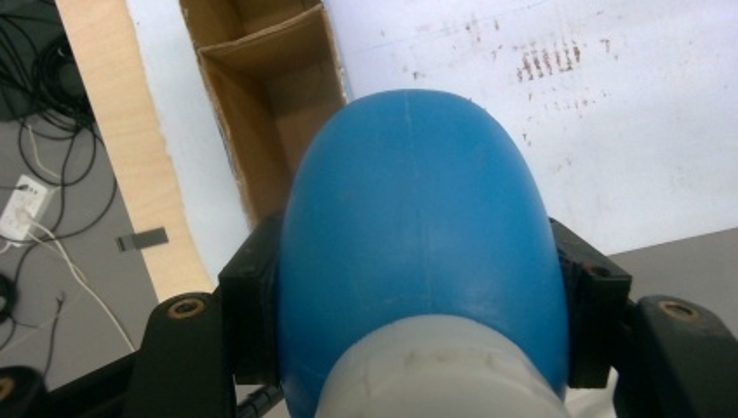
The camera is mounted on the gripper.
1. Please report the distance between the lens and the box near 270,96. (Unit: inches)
17.1 in.
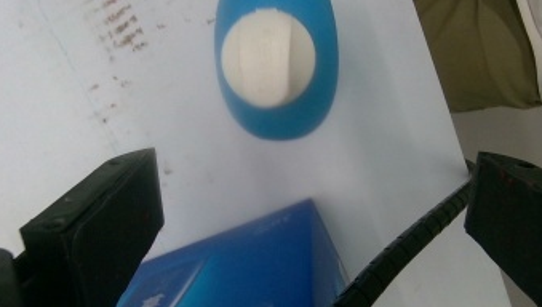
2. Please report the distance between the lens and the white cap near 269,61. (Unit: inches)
4.4 in.
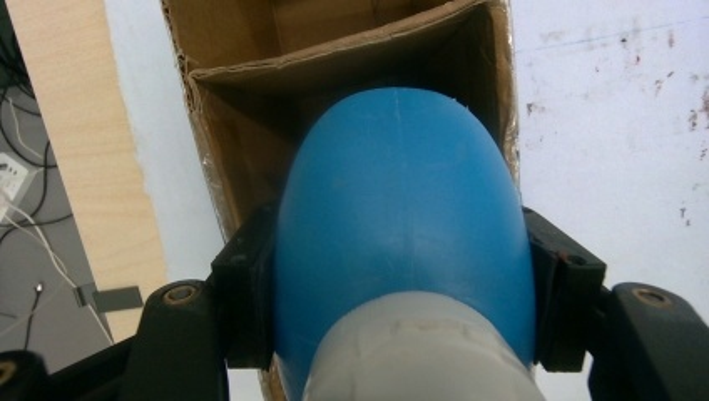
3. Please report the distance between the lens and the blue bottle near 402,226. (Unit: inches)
2.8 in.
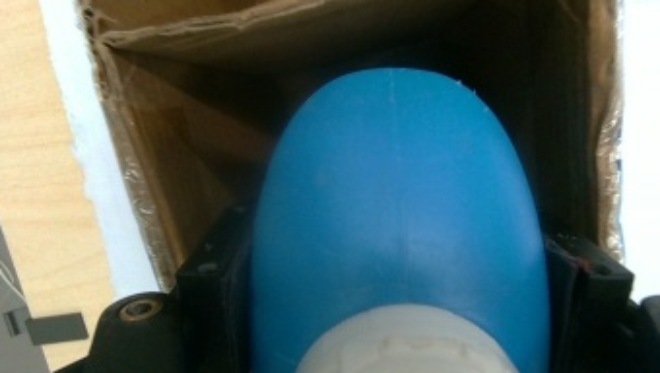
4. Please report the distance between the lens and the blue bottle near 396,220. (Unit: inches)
2.8 in.
